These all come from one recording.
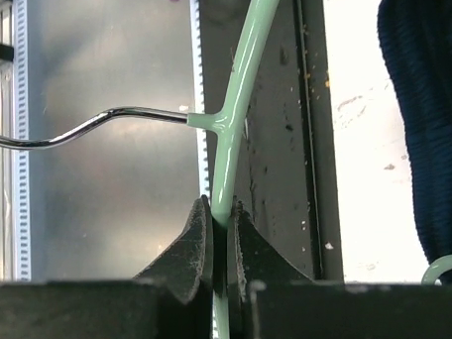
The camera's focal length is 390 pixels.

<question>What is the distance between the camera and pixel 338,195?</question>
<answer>36.4 centimetres.</answer>
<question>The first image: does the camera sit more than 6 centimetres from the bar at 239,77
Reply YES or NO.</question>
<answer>YES.</answer>
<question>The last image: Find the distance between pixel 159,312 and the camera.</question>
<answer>3.8 centimetres.</answer>
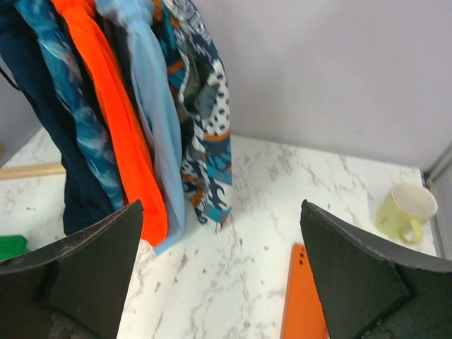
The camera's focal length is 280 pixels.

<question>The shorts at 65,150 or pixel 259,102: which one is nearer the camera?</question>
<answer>The shorts at 65,150.</answer>
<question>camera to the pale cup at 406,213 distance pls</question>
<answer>51.5 centimetres.</answer>
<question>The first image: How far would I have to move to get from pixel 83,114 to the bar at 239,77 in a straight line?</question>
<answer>49.8 centimetres.</answer>
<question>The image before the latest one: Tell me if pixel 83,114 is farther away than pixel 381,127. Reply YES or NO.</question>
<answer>YES.</answer>
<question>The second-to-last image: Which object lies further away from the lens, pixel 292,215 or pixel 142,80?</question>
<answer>Pixel 142,80.</answer>
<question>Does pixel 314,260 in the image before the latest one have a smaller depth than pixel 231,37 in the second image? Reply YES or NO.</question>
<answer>YES.</answer>
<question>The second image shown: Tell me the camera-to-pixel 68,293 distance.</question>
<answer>7.8 centimetres.</answer>
